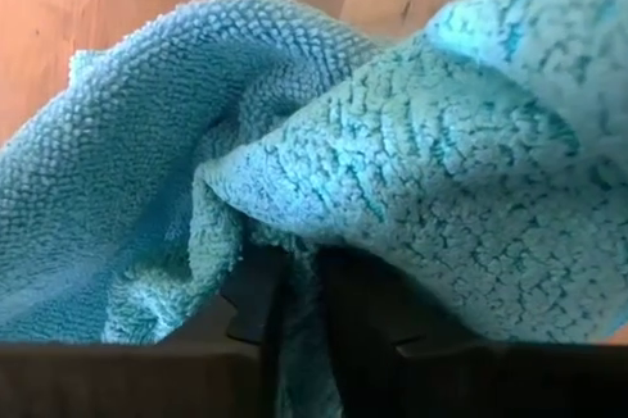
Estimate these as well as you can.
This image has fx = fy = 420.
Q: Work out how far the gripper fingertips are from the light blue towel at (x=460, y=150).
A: Around 53 millimetres, I'd say.
